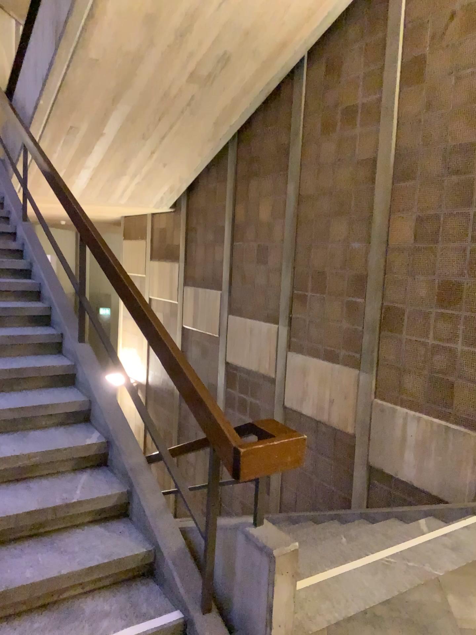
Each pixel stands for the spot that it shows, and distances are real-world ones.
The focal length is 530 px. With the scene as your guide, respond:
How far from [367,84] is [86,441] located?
377cm

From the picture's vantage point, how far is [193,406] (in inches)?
85.3

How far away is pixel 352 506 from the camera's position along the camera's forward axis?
4.79 m

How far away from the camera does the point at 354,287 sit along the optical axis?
4836mm

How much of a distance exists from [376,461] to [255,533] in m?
2.59

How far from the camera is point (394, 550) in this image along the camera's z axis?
302 centimetres

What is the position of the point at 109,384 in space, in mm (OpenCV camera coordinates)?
(-739, 427, 3045)

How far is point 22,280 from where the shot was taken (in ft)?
14.3

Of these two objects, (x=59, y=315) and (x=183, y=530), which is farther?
(x=59, y=315)

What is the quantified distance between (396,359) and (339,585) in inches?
84.3

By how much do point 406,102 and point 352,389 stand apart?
8.40ft

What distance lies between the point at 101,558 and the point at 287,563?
32.9 inches

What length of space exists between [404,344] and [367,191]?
1.40 meters

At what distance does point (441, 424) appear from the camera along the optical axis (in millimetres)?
4023

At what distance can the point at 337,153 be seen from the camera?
16.4 ft

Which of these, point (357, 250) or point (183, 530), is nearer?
point (183, 530)

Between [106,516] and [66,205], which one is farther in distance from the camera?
[66,205]

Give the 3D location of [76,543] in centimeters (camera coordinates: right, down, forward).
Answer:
(-74, 108, 244)

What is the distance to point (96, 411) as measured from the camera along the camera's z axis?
3170mm

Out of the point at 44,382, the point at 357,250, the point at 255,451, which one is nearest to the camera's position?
the point at 255,451

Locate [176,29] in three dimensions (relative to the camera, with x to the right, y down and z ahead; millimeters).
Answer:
(-525, -2416, 4539)

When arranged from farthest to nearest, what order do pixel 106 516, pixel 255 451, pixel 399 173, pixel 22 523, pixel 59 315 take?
1. pixel 399 173
2. pixel 59 315
3. pixel 106 516
4. pixel 22 523
5. pixel 255 451

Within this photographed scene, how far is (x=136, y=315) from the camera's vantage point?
2723 millimetres
